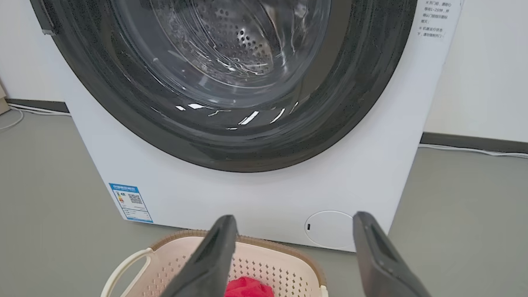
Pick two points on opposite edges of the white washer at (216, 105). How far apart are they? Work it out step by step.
Real size ≈ 58.0 cm
Endpoints: (68, 105), (429, 105)
Size in the image = 429 − 68 = 361 px
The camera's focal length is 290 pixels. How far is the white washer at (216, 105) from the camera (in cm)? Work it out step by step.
Depth = focal length × real size ÷ size in the image = 290 × 58.0 ÷ 361 = 46.6 cm
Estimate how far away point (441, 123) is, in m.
0.912
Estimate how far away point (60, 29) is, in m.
0.379
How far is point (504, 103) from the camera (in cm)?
83.3
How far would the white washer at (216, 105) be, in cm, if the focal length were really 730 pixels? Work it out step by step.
Depth = focal length × real size ÷ size in the image = 730 × 58.0 ÷ 361 = 117.3 cm
